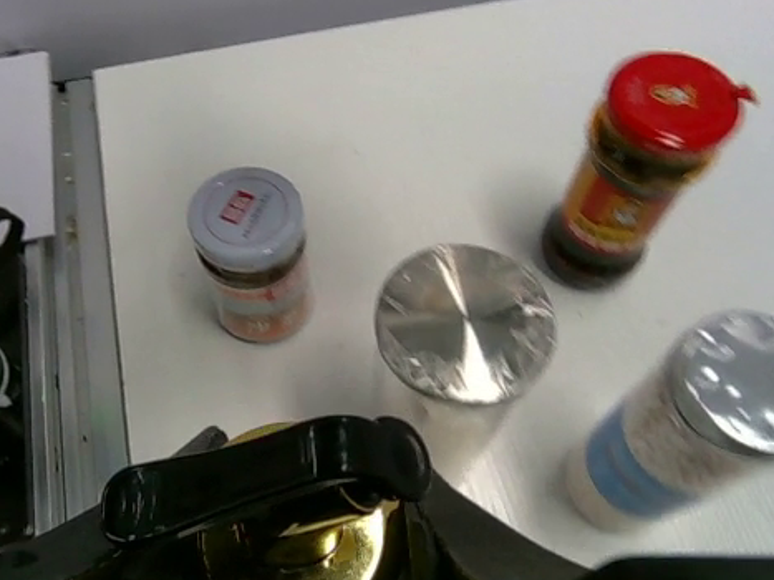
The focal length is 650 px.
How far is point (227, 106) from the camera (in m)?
0.506
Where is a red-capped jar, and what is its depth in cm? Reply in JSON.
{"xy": [670, 110], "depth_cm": 31.2}
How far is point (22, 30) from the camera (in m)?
0.519
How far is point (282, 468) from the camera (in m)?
0.088
